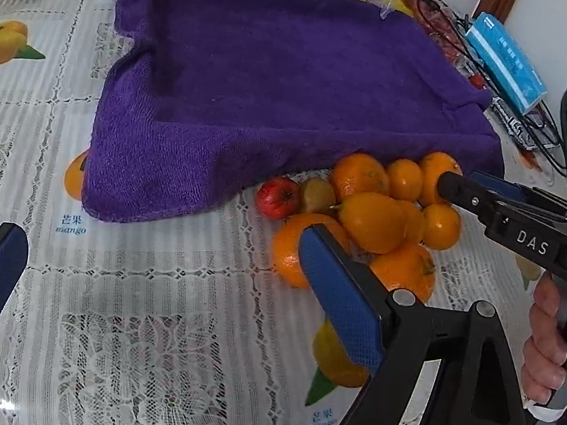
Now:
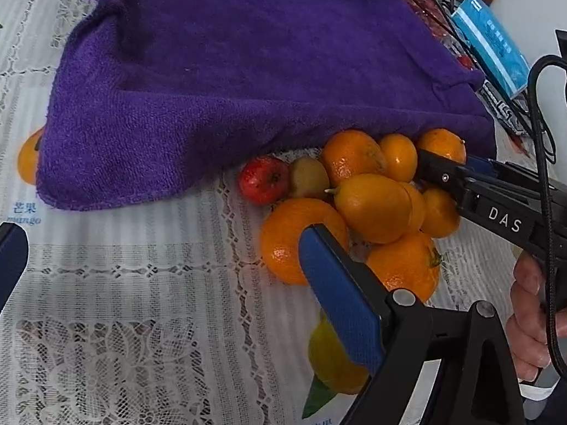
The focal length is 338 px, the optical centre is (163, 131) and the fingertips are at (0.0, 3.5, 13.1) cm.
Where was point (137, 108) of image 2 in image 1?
[170, 137]
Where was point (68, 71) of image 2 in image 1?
[109, 102]
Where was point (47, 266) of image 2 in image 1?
[91, 269]
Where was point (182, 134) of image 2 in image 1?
[208, 159]
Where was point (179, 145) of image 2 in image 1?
[205, 168]
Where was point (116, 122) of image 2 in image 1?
[152, 148]
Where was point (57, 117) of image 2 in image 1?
[101, 142]
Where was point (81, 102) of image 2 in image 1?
[123, 131]
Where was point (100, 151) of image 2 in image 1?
[138, 172]
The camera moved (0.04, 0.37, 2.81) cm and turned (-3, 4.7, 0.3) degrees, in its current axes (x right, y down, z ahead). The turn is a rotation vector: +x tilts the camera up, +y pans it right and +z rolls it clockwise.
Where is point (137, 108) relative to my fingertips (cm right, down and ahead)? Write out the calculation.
In image 1: (170, 137)
Lens distortion: small
With the camera's turn undone = (170, 137) rotated by (3, -4.7, -0.3) degrees = (142, 119)
Parallax in y = 119 - 108 = 11 px
Pixels from centre = 119 - 131 = -12 px
Depth = (focal length × move down - pixels from centre × move ahead) / parallax = (338 × 0.37 - (-12) × 2.81) / 11 = (125.06 - (-33.72)) / 11 = 158.78 / 11 = 14.4 cm
Right of the camera = (x - centre x) × depth / focal length = (137 - 163) × 14.4 / 338 = -1.1 cm
Down from the camera = (y - centre y) × depth / focal length = (108 - 131) × 14.4 / 338 = -1.0 cm
From the fingertips = (right, down, depth) - fingertips = (-1.1, -1.0, 14.4) - (0.0, 3.5, 13.1) = (-1.1, -4.5, 1.3) cm
If I closed now, would that point be between the fingertips? no
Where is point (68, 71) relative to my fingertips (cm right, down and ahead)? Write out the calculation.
In image 1: (109, 102)
Lens distortion: too large to triangulate
Estimated depth ≈ 16.7 cm
Right of the camera ≈ -4.9 cm
Down from the camera ≈ -3.1 cm
From the fingertips = (right, down, depth) - fingertips = (-4.9, -3.1, 16.7) - (0.0, 3.5, 13.1) = (-4.9, -6.6, 3.6) cm
If I closed now, would that point be between the fingertips? no
